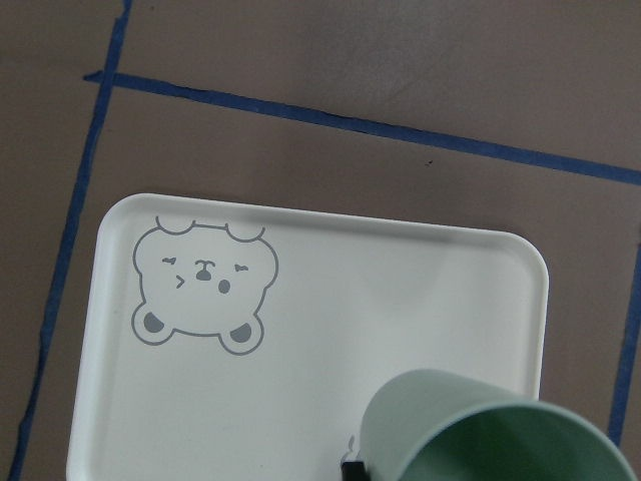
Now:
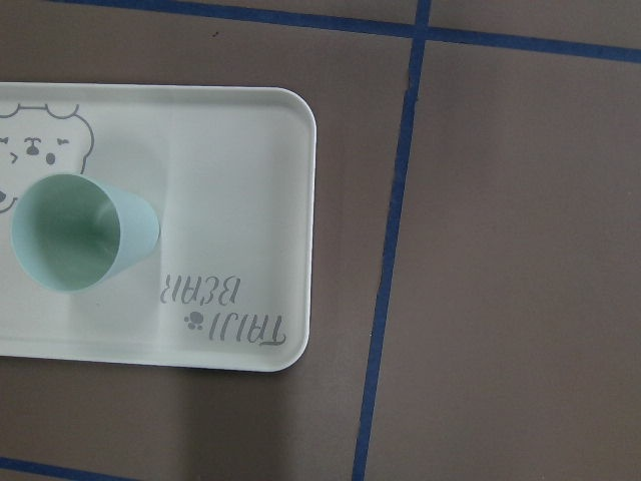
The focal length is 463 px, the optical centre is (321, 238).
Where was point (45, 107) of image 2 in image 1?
[225, 227]
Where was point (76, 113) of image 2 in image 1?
[261, 237]
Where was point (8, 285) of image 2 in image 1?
[153, 434]
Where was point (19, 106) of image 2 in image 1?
[194, 223]
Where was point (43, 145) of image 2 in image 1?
[217, 270]
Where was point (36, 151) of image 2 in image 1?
[208, 276]
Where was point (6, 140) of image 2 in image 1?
[173, 261]
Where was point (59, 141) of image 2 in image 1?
[237, 267]
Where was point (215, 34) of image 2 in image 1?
[430, 164]
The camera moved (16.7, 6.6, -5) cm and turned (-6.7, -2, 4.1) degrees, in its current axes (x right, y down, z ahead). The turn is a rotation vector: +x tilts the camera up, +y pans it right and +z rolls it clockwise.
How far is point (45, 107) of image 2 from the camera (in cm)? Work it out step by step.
In image 1: (225, 227)
Lens distortion: small
Without the rotation = (225, 227) rotated by (6.7, 2, -4.1) degrees = (238, 179)
Parallax in x = 238 - 45 = 193 px
Pixels from centre = 238 - 321 = -83 px
Depth = (focal length × move right - pixels from centre × move ahead) / parallax = (463 × 16.7 - (-83) × (-5)) / 193 = (7732.1 - 415) / 193 = 7317.1 / 193 = 37.9 cm
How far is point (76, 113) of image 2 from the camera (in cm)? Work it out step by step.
In image 1: (261, 237)
Lens distortion: small
Without the rotation = (261, 237) rotated by (6.7, 2, -4.1) degrees = (275, 186)
Parallax in x = 275 - 76 = 199 px
Pixels from centre = 275 - 321 = -46 px
Depth = (focal length × move right - pixels from centre × move ahead) / parallax = (463 × 16.7 - (-46) × (-5)) / 199 = (7732.1 - 230) / 199 = 7502.1 / 199 = 37.7 cm
